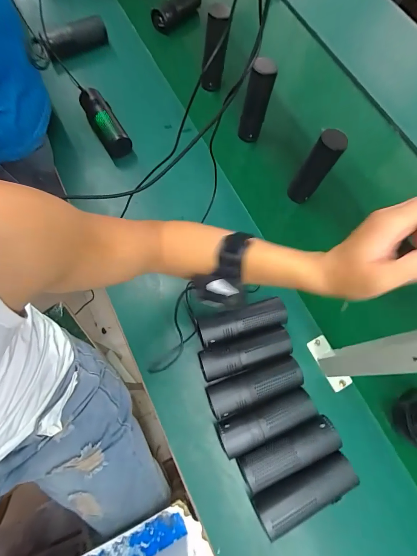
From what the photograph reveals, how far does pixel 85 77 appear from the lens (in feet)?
2.508

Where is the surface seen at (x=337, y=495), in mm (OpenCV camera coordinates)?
(197, 333, 446)

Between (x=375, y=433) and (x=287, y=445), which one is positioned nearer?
(x=287, y=445)

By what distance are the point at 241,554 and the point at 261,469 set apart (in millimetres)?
132

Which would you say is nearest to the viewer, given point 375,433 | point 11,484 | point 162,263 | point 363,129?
point 162,263

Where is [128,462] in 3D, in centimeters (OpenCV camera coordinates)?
(-13.7, 31.4, 49.5)

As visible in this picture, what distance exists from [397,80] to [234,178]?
2.660 feet

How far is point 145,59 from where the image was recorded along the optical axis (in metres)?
0.827

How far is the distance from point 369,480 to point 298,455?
19.0cm

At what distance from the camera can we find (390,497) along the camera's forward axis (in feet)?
1.655

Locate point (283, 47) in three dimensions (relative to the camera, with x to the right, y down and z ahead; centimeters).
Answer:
(31.5, -97.1, 122.6)

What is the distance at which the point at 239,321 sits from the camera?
522 mm

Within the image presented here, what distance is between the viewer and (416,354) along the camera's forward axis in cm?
32.4

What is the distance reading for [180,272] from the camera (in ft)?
1.173

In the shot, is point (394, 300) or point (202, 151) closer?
point (202, 151)

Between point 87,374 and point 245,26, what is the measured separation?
1.482m

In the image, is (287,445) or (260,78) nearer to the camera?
(287,445)

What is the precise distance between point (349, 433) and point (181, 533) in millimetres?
358

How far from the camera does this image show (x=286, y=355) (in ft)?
1.708

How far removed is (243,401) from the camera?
1.568 feet

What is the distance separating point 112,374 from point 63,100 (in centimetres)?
62.7

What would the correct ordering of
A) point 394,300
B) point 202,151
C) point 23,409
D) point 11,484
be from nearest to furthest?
point 23,409 → point 11,484 → point 202,151 → point 394,300

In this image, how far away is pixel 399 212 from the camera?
242 millimetres
